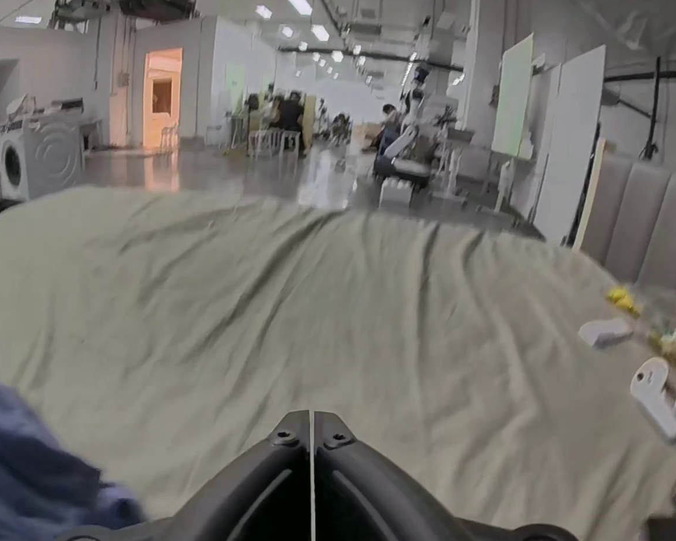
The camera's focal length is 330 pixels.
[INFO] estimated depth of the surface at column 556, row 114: 259.3 cm.
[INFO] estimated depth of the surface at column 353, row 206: 322.7 cm.
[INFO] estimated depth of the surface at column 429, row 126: 373.7 cm.
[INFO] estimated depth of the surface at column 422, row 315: 49.3 cm.
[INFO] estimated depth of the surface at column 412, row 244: 77.0 cm.
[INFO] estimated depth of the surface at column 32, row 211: 73.8 cm.
